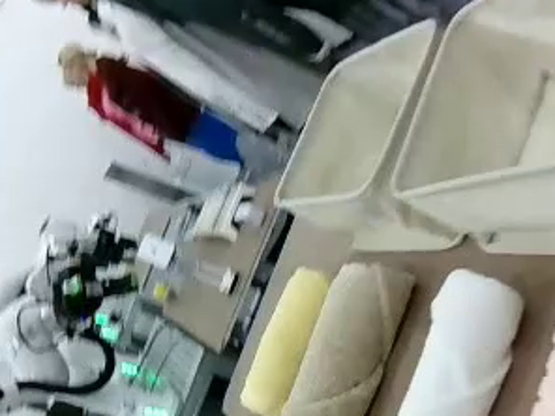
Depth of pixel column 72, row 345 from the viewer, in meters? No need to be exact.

1.17

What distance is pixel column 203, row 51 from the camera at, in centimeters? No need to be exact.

215

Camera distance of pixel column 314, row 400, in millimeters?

713

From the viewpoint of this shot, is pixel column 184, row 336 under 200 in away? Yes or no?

Yes.

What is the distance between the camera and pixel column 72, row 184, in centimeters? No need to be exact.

501

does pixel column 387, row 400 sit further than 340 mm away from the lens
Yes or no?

Yes.

